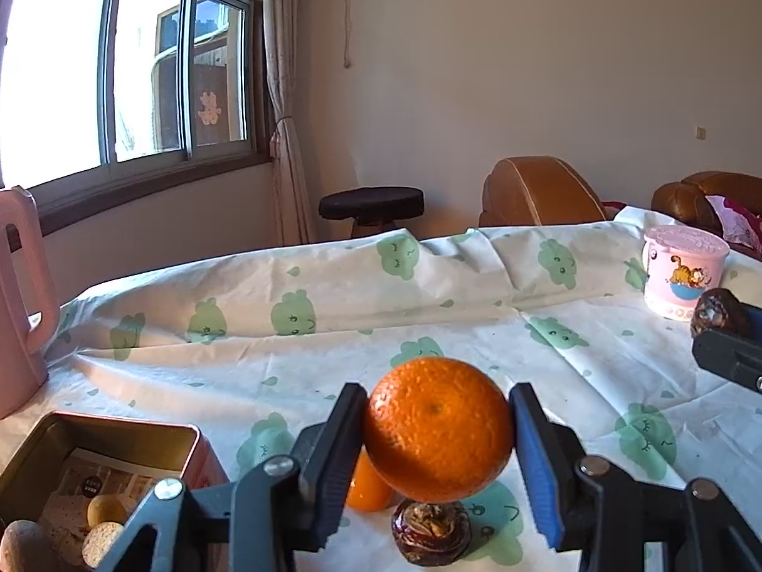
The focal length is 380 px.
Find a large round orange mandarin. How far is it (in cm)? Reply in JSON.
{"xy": [439, 428], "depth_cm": 9.8}
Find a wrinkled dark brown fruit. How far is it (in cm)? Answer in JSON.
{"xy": [428, 533], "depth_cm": 14.7}
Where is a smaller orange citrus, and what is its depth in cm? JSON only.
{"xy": [369, 493], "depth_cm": 16.8}
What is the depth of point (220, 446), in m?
0.211
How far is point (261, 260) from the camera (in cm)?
37.4
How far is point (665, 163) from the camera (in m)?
2.257
